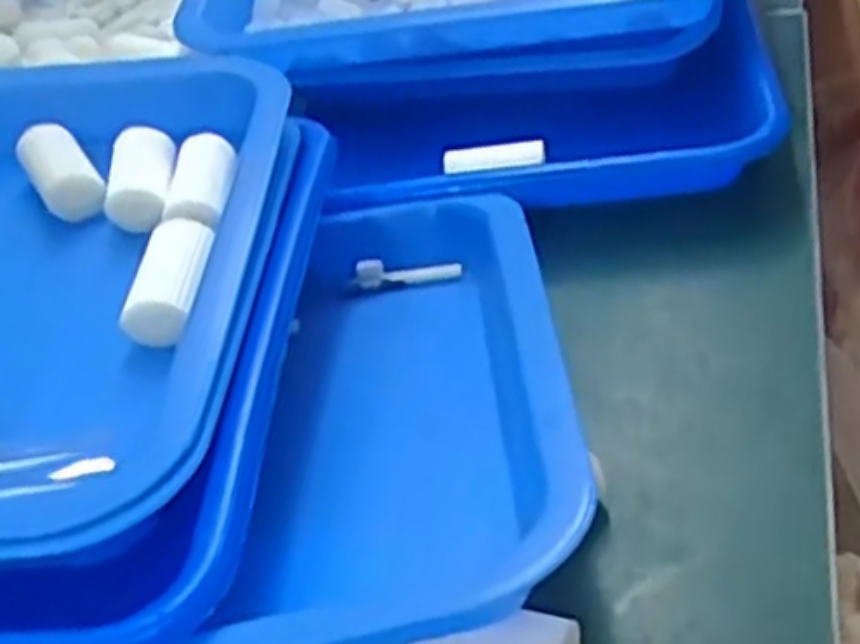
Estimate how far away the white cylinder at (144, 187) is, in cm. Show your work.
Opposite edges: (149, 127), (128, 232)
Actual size ≈ 3.7 cm
Size in the image = √((149 - 128)² + (232 - 127)²) = 107 px
Focal length ≈ 1130 px
Distance = focal length · actual size / size in the image = 1130 · 3.7 / 107 = 39.1 cm
